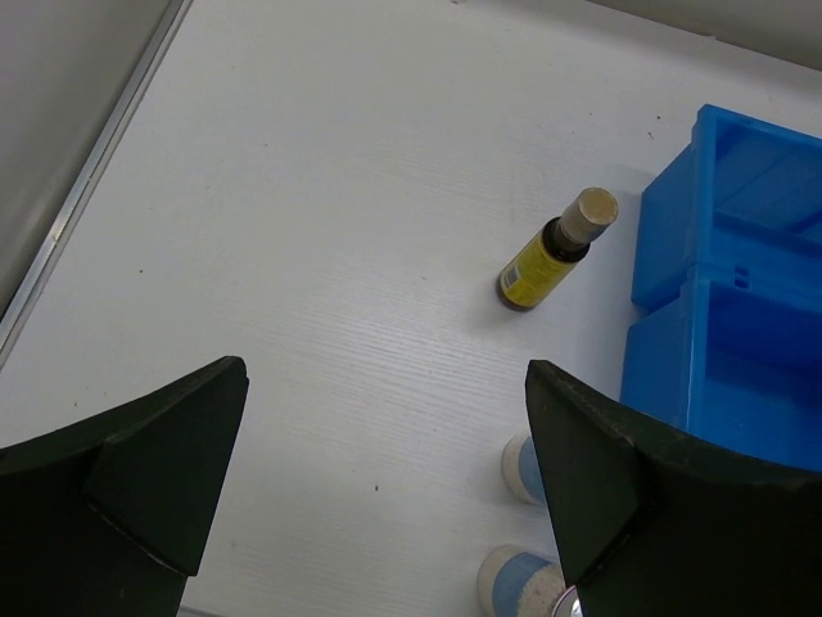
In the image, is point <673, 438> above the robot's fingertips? No.
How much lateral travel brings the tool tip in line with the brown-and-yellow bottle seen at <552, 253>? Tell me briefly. 0.113 meters right, more or less.
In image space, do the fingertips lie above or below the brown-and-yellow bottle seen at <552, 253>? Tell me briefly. In the photo, the fingertips are below the brown-and-yellow bottle seen at <552, 253>.
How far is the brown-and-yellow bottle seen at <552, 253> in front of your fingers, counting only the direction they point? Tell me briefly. About 0.181 meters.
